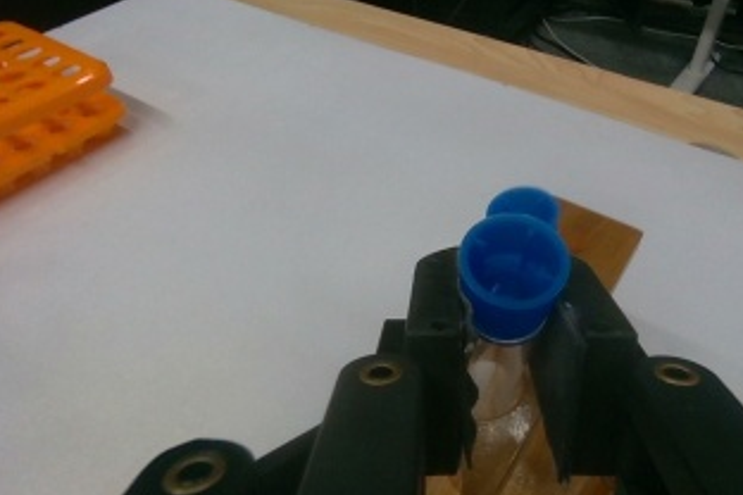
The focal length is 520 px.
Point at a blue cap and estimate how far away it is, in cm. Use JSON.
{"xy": [513, 251], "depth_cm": 9.1}
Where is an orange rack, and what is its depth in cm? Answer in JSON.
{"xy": [32, 105], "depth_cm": 30.1}
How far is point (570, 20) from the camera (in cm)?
183.9
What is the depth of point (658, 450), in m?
0.061
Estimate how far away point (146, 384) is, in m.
0.230
